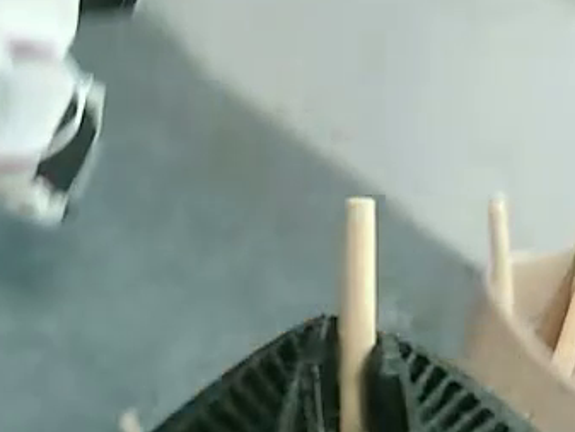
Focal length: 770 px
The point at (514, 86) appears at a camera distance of 51.5 centimeters.
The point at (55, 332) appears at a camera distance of 40.4 centimeters.
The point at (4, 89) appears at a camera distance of 25.7 centimeters.
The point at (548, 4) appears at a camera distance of 48.5 centimeters.
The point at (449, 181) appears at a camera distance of 56.7 centimeters.
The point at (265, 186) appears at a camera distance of 59.1 centimeters.
